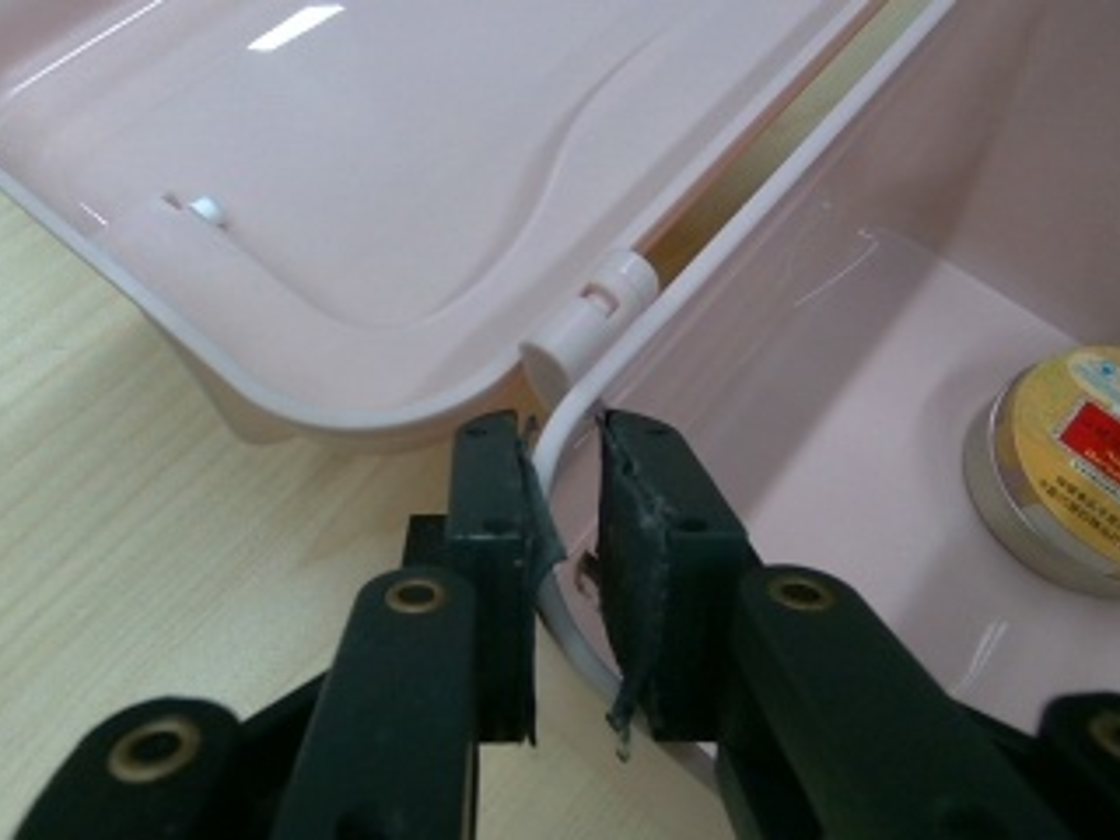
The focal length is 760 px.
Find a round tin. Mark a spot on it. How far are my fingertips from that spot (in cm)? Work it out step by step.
Where the fingertips would meet: at (565, 470), depth ~ 11.4 cm
Round tin: at (1104, 442), depth ~ 20.9 cm
Forward = object depth - fingertip depth = 20.9 - 11.4 = 9.5 cm
Right of the fingertips ~ 15.8 cm
Down from the fingertips ~ -0.1 cm
Total distance = sqrt(forward**2 + right**2 + down**2) = sqrt(9.5**2 + 15.8**2 + (-0.1)**2) = 18.4 cm
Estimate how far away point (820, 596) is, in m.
0.07
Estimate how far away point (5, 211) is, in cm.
25.7
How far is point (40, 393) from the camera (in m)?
0.23
